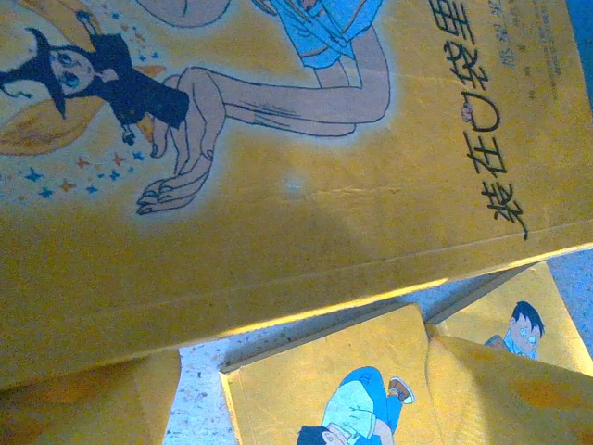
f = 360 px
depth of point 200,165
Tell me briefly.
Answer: In this image, the depth of point 200,165 is roughly 3 inches.
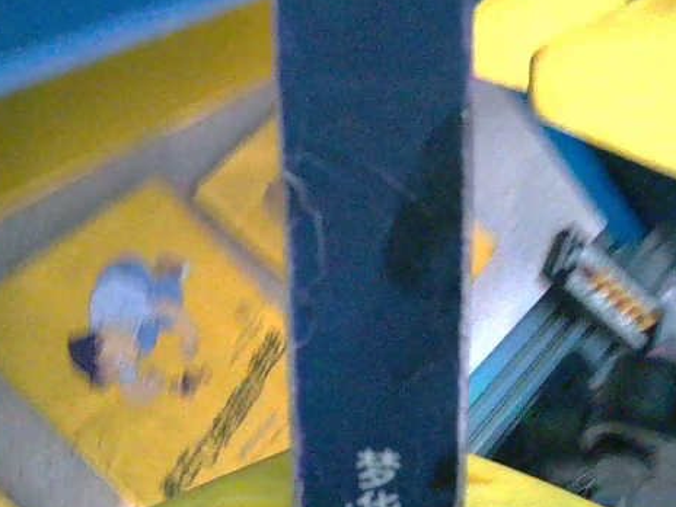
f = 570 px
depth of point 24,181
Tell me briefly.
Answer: In this image, the depth of point 24,181 is roughly 14 inches.
